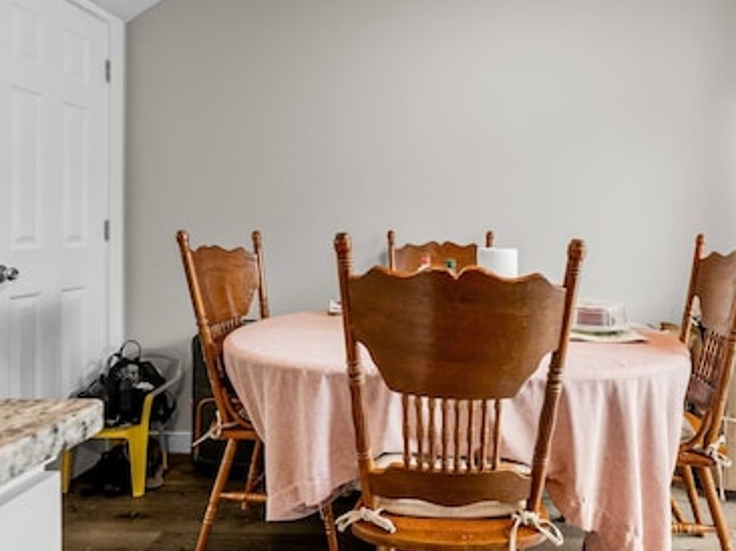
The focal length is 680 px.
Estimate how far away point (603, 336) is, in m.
2.070
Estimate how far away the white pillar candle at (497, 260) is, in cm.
208.4
